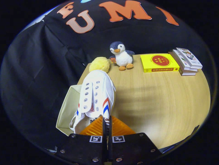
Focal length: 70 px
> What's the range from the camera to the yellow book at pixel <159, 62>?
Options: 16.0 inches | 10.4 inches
16.0 inches
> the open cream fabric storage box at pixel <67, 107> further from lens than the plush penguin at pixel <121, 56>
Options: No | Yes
No
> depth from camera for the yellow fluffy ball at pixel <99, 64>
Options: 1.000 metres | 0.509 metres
0.509 metres
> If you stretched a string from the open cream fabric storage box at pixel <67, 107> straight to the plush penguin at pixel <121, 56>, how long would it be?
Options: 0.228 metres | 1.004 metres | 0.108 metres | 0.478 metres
0.478 metres
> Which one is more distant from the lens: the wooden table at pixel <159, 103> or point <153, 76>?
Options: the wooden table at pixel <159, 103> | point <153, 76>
point <153, 76>
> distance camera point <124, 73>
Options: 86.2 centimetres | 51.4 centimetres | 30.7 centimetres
51.4 centimetres
